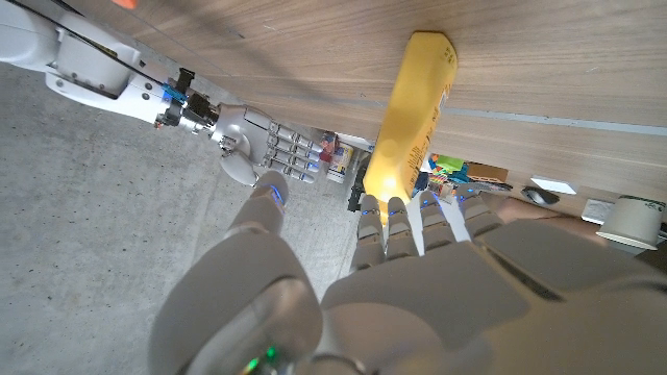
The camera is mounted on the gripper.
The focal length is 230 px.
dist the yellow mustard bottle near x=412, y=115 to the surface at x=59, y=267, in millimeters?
986 mm.

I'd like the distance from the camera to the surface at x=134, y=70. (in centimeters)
28.7 cm.

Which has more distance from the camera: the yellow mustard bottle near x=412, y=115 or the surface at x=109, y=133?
The surface at x=109, y=133.

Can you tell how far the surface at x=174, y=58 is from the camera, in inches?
27.0 in.

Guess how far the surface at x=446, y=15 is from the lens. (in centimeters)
19.9 cm.

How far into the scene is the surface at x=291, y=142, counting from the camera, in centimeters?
44.4 cm.

